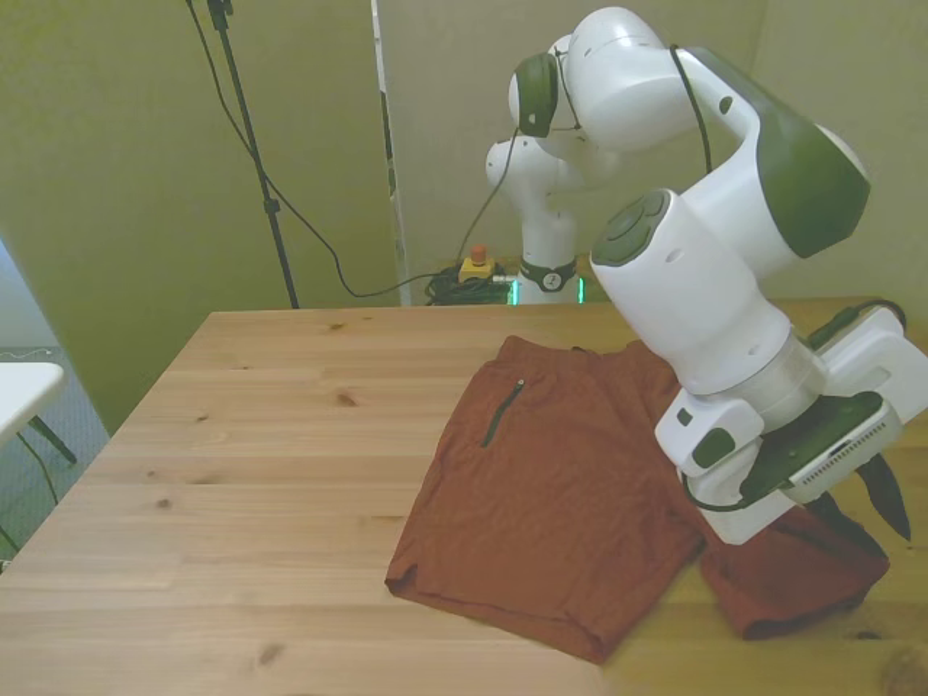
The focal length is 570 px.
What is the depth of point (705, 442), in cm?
40.9
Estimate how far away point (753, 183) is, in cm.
41.2
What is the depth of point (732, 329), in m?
0.380
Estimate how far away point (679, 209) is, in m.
0.378
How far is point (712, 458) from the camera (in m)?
0.412
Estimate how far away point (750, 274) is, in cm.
38.8
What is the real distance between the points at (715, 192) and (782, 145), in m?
0.052
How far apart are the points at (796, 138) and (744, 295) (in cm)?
12.4
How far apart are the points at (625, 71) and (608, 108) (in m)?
0.035
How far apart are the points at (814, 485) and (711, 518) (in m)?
0.080
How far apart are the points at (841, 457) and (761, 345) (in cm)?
12.4
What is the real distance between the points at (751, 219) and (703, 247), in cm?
7.4
